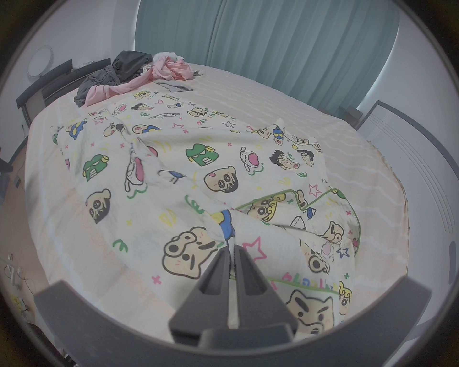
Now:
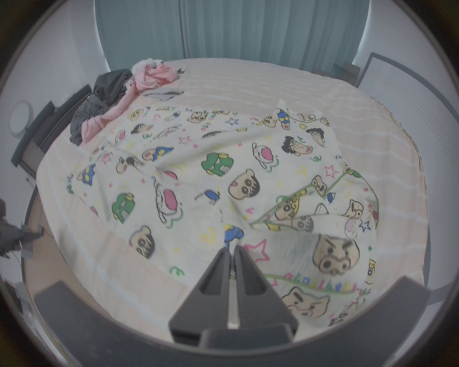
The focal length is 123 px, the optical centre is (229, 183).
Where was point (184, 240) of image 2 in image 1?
[141, 214]
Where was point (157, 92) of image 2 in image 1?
[169, 83]
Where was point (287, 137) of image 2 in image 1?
[277, 151]
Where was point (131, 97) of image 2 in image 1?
[143, 80]
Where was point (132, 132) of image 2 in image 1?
[132, 108]
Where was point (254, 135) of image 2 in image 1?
[245, 139]
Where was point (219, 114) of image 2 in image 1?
[218, 115]
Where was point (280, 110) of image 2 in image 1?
[277, 127]
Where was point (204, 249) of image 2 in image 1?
[158, 230]
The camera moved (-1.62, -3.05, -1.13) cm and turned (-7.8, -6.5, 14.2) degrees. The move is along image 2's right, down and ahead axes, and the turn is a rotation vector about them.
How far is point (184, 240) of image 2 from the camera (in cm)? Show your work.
Match in image 1: (141, 214)
Lens distortion: too large to triangulate
Estimated depth ~ 13.2 cm
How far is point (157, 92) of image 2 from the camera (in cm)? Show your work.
Match in image 1: (169, 83)
Lens distortion: too large to triangulate
Estimated depth ~ 34.4 cm
